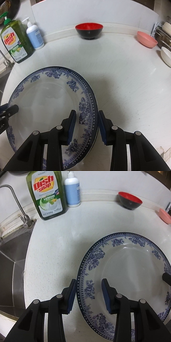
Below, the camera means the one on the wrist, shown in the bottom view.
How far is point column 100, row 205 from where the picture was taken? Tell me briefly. Its depth is about 299 mm.
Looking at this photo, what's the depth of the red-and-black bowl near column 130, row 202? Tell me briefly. The red-and-black bowl near column 130, row 202 sits about 237 mm away.
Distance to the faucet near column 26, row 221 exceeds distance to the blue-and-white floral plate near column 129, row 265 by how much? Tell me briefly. The faucet near column 26, row 221 is 106 mm farther back.
